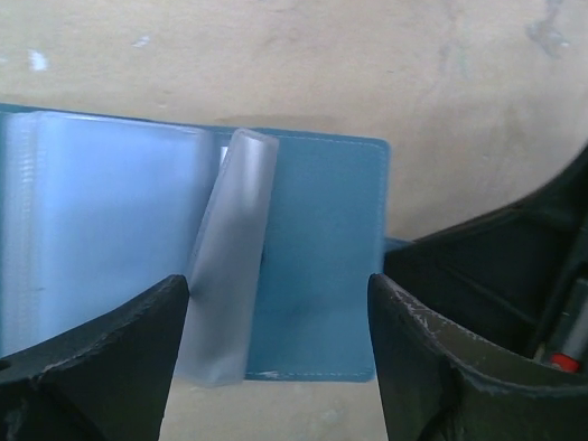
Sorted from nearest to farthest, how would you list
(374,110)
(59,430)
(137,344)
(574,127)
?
1. (59,430)
2. (137,344)
3. (374,110)
4. (574,127)

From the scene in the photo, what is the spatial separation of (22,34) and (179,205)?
0.264ft

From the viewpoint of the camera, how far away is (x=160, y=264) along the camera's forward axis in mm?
163

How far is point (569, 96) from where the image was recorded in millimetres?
271

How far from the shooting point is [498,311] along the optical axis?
17.1cm

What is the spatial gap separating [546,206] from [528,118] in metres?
0.128

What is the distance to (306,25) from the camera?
0.193m

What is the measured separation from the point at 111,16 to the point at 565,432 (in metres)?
0.181

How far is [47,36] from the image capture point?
0.506ft

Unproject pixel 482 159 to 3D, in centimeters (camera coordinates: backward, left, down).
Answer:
(-24.7, -10.8, -3.5)

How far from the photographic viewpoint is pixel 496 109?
247 mm

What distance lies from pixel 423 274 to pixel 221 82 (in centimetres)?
12.1

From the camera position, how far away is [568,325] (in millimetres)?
145

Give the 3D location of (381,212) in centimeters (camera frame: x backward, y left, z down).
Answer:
(-19.3, -3.9, -0.4)

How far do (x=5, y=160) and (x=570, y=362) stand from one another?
207mm

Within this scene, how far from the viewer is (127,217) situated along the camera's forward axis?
6.08 inches

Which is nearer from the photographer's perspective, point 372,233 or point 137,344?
point 137,344

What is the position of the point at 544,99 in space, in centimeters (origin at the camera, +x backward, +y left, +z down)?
(-26.2, -15.4, -7.5)

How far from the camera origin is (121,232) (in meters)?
0.154

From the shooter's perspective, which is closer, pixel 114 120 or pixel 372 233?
pixel 114 120

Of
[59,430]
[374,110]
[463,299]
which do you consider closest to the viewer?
[59,430]

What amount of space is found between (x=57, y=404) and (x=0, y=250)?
0.114m

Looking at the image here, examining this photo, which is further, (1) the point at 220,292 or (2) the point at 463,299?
(2) the point at 463,299
